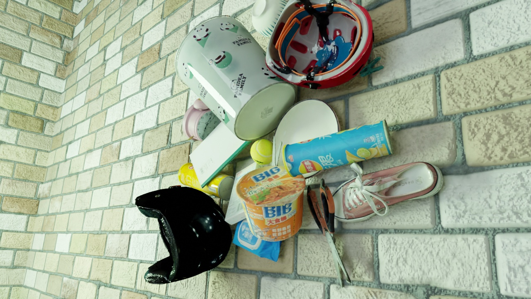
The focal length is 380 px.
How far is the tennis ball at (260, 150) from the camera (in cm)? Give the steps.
Edge pixels: (262, 138), (262, 164)
Real size across the line of sight ≈ 6.6 cm
Size in the image = 164 - 138 = 26 px
Distance = focal length × real size / size in the image = 380 × 6.6 / 26 = 96.5 cm
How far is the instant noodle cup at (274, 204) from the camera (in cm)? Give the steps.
Edge pixels: (272, 166), (272, 241)
Real size across the line of sight ≈ 16.6 cm
Size in the image = 241 - 166 = 75 px
Distance = focal length × real size / size in the image = 380 × 16.6 / 75 = 84.1 cm
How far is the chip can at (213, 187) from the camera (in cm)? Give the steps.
Edge pixels: (178, 172), (232, 189)
Real size across the line of sight ≈ 16.4 cm
Size in the image = √((232 - 178)² + (189 - 172)²) = 57 px
Distance = focal length × real size / size in the image = 380 × 16.4 / 57 = 109.3 cm
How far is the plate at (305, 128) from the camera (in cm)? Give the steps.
Edge pixels: (270, 164), (338, 122)
Real size across the line of sight ≈ 18.6 cm
Size in the image = √((338 - 270)² + (164 - 122)²) = 80 px
Distance = focal length × real size / size in the image = 380 × 18.6 / 80 = 88.4 cm
